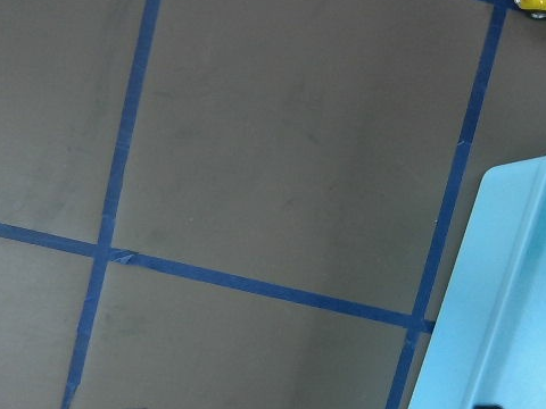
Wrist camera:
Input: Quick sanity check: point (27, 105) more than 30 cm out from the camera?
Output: Yes.
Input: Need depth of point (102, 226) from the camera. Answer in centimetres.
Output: It's 38.4 cm away.
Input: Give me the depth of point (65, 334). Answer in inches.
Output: Depth: 15.3 in.
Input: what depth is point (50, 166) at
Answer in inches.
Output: Its depth is about 14.9 in.
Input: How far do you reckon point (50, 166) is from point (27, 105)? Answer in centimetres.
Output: Just about 4.5 cm.
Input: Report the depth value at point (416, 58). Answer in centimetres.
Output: Depth: 38.0 cm.
